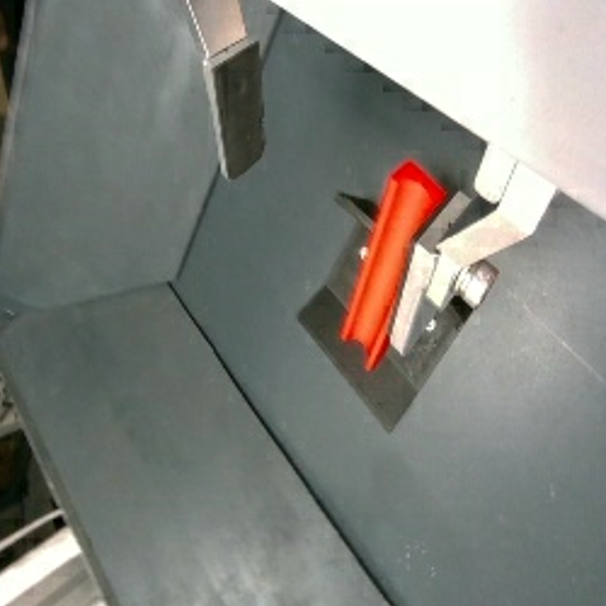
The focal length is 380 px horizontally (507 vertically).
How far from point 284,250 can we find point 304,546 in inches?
9.33

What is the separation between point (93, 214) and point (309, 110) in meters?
0.28

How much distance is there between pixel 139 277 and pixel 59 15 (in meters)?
0.23

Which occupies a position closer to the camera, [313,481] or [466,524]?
[466,524]

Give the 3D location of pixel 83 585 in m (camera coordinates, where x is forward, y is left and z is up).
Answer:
(0.414, 0.245, -0.237)

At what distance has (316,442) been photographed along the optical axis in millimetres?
416

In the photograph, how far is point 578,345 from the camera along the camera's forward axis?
0.29m

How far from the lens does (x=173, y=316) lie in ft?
1.61

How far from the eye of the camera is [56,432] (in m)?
0.43

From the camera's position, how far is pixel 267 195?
1.377 ft

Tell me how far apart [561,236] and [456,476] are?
17.6 cm

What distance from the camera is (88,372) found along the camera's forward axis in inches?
18.17

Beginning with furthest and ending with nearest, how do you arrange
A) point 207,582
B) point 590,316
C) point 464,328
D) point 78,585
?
point 78,585
point 207,582
point 464,328
point 590,316

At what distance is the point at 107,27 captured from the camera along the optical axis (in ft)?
1.23

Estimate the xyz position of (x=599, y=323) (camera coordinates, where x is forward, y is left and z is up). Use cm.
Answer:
(28.3, -22.2, -1.2)

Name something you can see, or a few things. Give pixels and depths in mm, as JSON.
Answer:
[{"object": "fixture", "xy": [359, 347], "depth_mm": 361}]

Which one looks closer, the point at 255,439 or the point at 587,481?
the point at 587,481

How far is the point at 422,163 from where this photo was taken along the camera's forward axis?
0.34m
